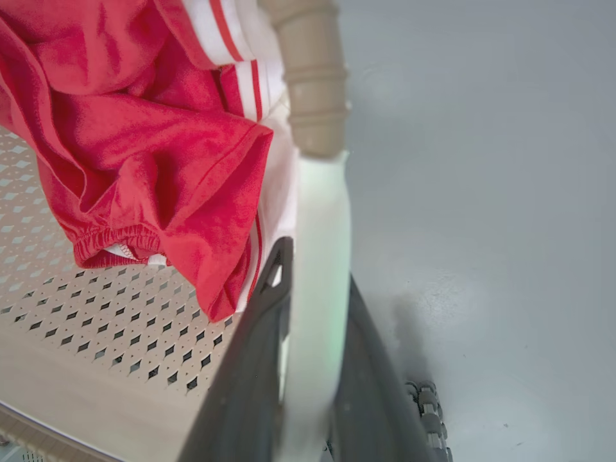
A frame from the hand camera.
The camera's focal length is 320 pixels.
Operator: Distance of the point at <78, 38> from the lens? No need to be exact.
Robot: Around 15 cm.
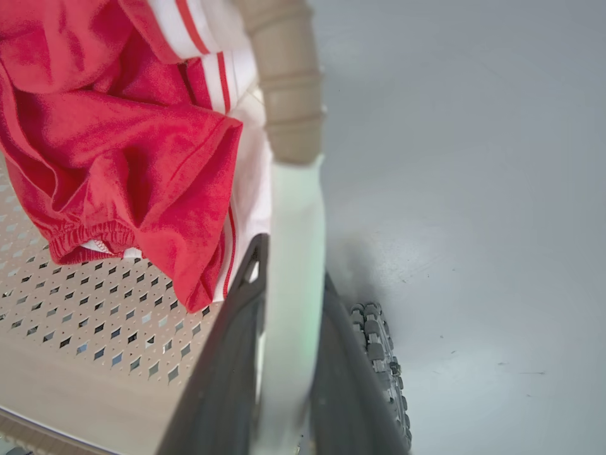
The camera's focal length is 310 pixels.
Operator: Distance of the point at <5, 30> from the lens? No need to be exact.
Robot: Around 14 cm.
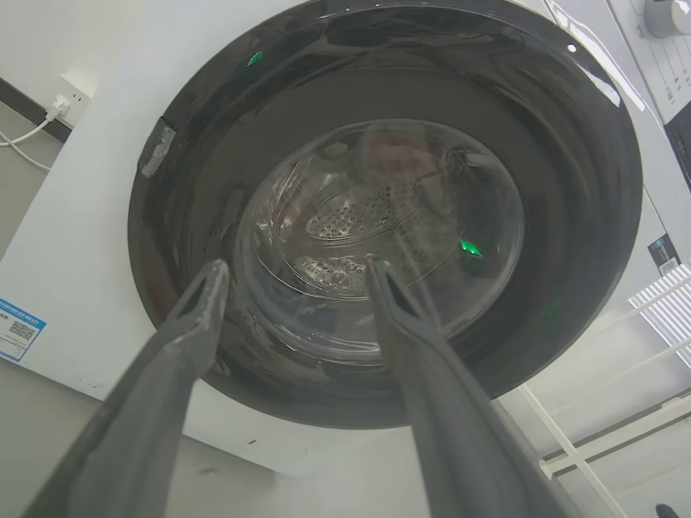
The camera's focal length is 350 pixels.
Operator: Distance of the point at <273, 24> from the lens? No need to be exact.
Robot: Around 24 cm.
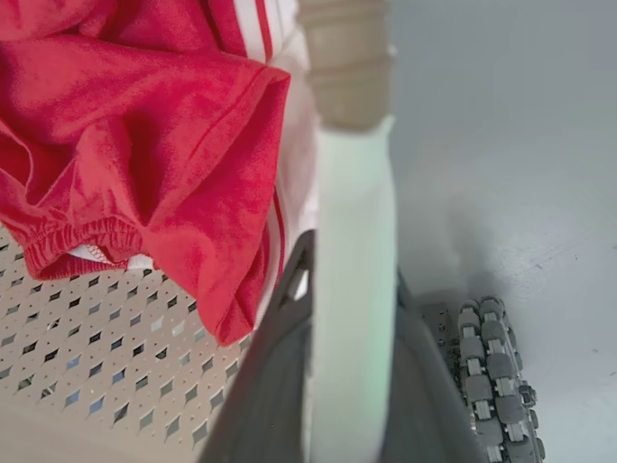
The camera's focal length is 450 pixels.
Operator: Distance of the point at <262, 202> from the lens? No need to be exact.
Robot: Around 17 cm.
